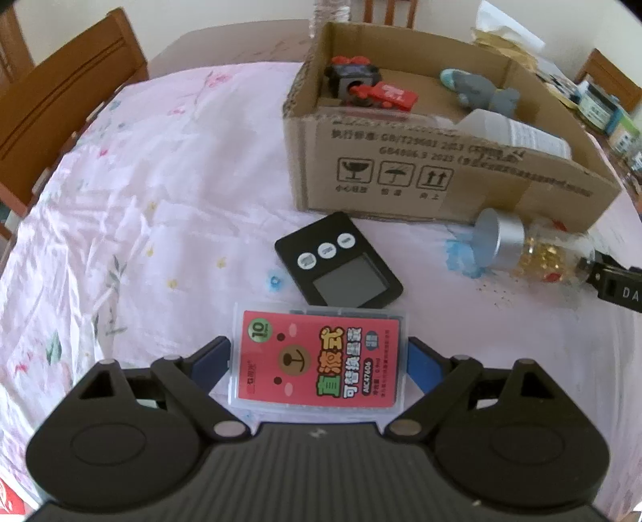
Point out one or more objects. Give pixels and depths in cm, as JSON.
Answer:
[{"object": "red bear label", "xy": [319, 357], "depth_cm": 13.0}, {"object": "white bottle", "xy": [518, 131], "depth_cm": 14.3}, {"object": "cardboard box", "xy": [401, 161], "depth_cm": 15.3}, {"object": "grey plush", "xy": [482, 92], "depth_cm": 22.5}, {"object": "red-and-black toy", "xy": [361, 86], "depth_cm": 21.1}, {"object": "black timer", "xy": [339, 261], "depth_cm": 17.6}]

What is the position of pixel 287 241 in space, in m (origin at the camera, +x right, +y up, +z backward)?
(-0.019, 0.018, -0.182)

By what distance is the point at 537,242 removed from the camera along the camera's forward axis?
0.150 metres

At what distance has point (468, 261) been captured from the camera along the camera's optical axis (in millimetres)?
186

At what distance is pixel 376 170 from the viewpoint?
16.1cm

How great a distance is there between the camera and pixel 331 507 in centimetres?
3.8

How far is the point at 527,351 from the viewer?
0.155m

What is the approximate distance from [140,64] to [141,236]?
46.4 cm

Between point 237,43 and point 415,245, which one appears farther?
point 237,43

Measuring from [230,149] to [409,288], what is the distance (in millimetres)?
182

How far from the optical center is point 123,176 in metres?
0.221

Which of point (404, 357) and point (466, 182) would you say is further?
point (466, 182)

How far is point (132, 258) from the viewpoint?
0.181 meters

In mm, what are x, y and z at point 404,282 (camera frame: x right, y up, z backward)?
(53, -7, -179)

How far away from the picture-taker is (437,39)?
0.257 metres

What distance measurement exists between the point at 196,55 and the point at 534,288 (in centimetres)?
55.0

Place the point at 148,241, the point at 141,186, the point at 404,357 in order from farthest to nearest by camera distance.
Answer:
the point at 141,186
the point at 148,241
the point at 404,357

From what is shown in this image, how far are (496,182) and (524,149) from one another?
0.097 feet
